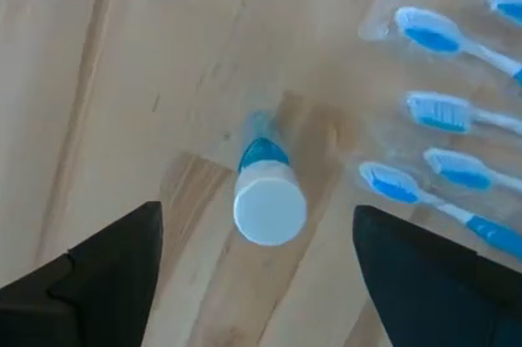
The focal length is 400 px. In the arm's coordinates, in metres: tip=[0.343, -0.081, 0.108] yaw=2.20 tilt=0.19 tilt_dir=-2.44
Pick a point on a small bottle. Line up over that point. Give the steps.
Small bottle: at (270, 204)
Where the gripper would land: (254, 197)
Offset right in the picture ≈ 0.005 m
Offset up in the picture ≈ -0.002 m
Picture right, in the arm's axes = (cos(yaw), sin(yaw)) = (cos(2.20), sin(2.20)) = (-0.589, 0.808)
Picture up, in the arm's axes = (-sin(yaw), cos(yaw)) = (-0.808, -0.589)
Move = offset right × picture right + offset up × picture up = 0.005 × (-0.589, 0.808) + (-0.002) × (-0.808, -0.589) = (-0.001, 0.005) m
Goal = tip + move = (0.343, -0.081) + (-0.001, 0.005) = (0.342, -0.076) m
Distance to move = √((-0.001)² + 0.005²) = 0.005 m
Already lined up (within 0.02 m)? 0.005 < 0.02, so yes
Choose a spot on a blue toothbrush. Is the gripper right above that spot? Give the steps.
Blue toothbrush: at (390, 182)
Where the gripper would land: (254, 197)
Offset right in the picture ≈ 0.088 m
Offset up in the picture ≈ -0.022 m (as if seen from straight overhead; perspective puts the point's pixel above the landing spot)
Picture right, in the arm's axes = (cos(yaw), sin(yaw)) = (cos(2.20), sin(2.20)) = (-0.589, 0.808)
Picture up, in the arm's axes = (-sin(yaw), cos(yaw)) = (-0.808, -0.589)
Move = offset right × picture right + offset up × picture up = 0.088 × (-0.589, 0.808) + (-0.022) × (-0.808, -0.589) = (-0.034, 0.084) m
Goal = tip + move = (0.343, -0.081) + (-0.034, 0.084) = (0.309, 0.003) m
Distance to move = √((-0.034)² + 0.084²) = 0.091 m
Lined up (within 0.02 m)? 0.091 ≥ 0.02, so no
